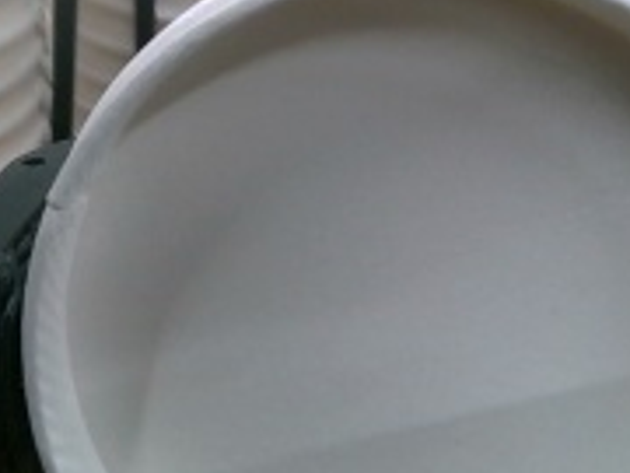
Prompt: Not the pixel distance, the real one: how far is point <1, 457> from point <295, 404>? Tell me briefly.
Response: Looks like 3.0 centimetres.

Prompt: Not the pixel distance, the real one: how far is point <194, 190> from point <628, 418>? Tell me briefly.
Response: Looks like 5.0 centimetres.

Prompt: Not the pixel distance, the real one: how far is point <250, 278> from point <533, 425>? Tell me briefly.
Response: Looks like 3.3 centimetres.

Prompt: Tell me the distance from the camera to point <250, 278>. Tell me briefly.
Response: Depth: 7.9 centimetres.

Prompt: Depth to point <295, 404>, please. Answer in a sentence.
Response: That's 8.1 centimetres.

